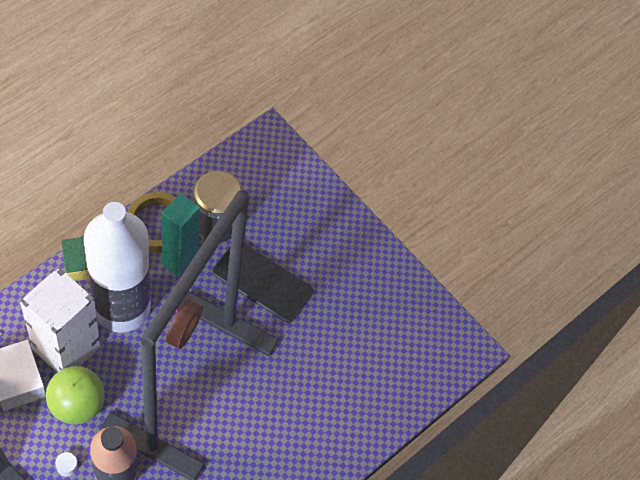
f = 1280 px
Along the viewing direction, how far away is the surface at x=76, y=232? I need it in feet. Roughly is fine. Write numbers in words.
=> nine feet
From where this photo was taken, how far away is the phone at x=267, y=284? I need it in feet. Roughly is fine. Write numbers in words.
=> seven feet
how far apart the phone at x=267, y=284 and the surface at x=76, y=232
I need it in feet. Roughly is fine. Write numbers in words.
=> three feet
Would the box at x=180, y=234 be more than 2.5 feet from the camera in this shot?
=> yes
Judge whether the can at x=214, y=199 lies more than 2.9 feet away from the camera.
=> yes
